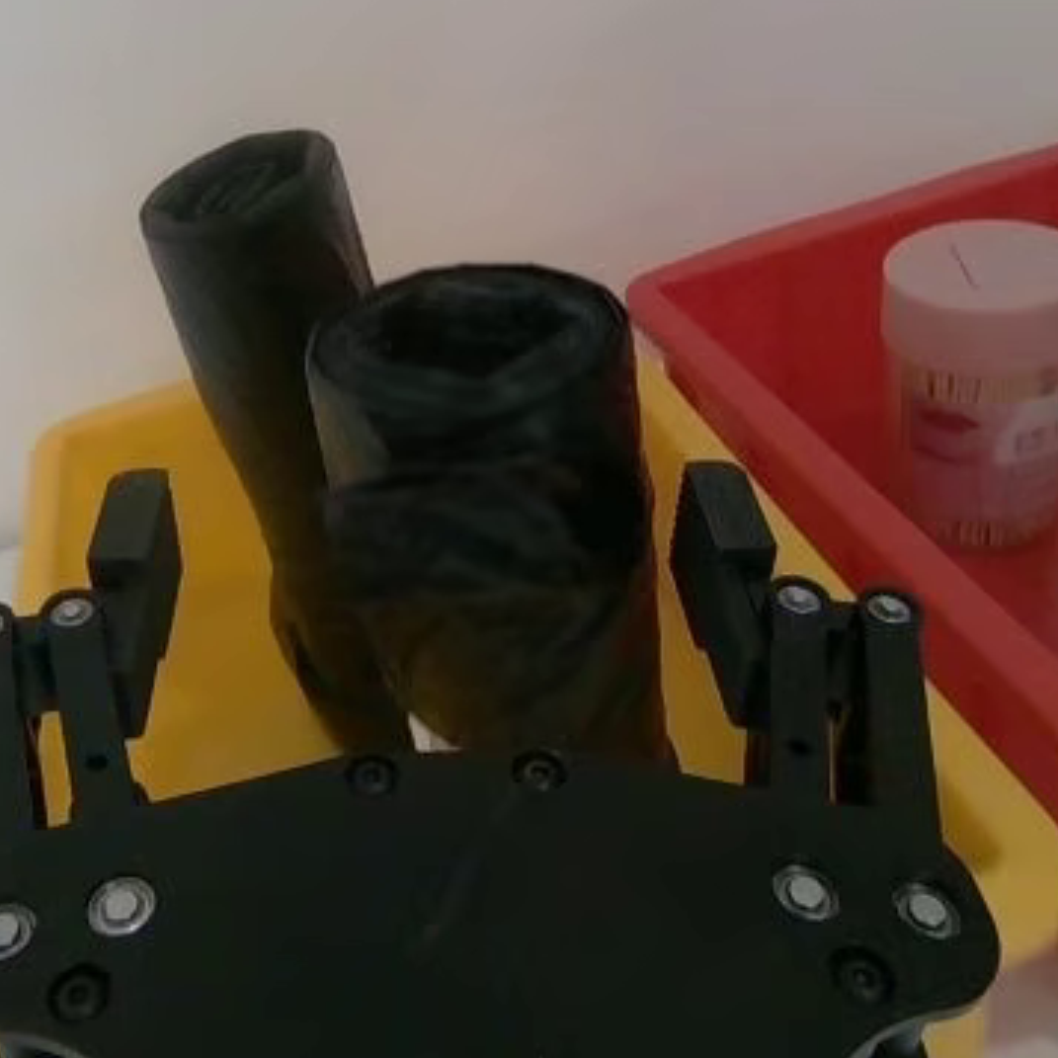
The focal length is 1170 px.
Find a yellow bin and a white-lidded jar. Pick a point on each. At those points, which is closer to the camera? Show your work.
Yellow bin: pixel (229, 721), depth ≈ 35.0 cm
White-lidded jar: pixel (988, 297), depth ≈ 28.5 cm
Compare the depths: 28.5 < 35.0
Closer: white-lidded jar
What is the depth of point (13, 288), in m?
0.396
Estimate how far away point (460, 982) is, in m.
0.100
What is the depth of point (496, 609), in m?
0.145
